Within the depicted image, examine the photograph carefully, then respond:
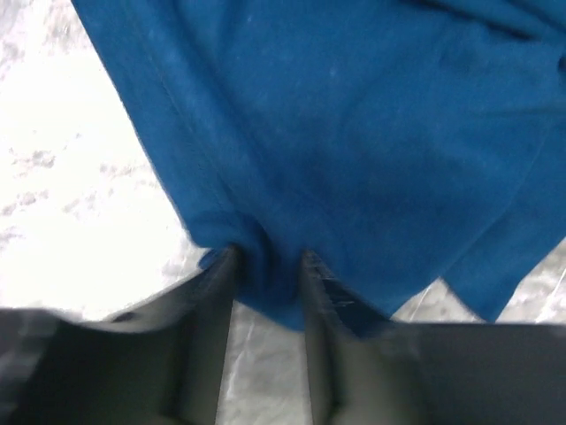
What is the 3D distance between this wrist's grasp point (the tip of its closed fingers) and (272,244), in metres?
0.010

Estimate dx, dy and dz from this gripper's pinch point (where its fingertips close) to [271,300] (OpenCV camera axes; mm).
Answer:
(1, 23, 15)

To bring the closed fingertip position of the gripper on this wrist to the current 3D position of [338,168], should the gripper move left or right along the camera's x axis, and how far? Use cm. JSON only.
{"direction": "right", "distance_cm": 3.2}

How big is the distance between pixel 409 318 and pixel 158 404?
0.152 metres

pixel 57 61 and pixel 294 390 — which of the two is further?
pixel 294 390

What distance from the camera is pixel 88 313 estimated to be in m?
0.156

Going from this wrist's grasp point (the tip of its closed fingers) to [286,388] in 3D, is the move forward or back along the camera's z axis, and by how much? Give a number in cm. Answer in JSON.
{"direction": "forward", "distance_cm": 3.0}

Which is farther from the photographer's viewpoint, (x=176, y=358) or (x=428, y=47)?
(x=428, y=47)

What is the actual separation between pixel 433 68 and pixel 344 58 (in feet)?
0.141

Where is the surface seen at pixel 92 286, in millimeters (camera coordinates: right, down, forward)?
(-85, 32, 154)

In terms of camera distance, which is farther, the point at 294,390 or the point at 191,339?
the point at 294,390

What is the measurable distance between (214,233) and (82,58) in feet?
0.291

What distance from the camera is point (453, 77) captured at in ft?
0.523

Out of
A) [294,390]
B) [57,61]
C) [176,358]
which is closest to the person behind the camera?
[176,358]

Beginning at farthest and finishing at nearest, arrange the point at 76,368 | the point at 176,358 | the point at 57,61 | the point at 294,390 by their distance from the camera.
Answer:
the point at 294,390
the point at 57,61
the point at 176,358
the point at 76,368

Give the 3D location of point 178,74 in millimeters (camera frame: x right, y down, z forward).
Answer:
(-41, -56, 138)

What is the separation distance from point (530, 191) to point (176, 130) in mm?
178

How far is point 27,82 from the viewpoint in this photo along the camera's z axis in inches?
5.37

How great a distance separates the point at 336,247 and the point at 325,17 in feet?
0.335

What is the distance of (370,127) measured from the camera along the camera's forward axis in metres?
0.158

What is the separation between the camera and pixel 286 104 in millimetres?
152

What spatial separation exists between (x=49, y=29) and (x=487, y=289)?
23.7 cm

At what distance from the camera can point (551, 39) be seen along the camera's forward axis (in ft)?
0.519

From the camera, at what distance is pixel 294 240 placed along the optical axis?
0.157 meters

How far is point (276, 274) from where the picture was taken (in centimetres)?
16.2

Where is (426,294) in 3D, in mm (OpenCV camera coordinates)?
(78, 43, 184)

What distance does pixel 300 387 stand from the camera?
0.592 ft
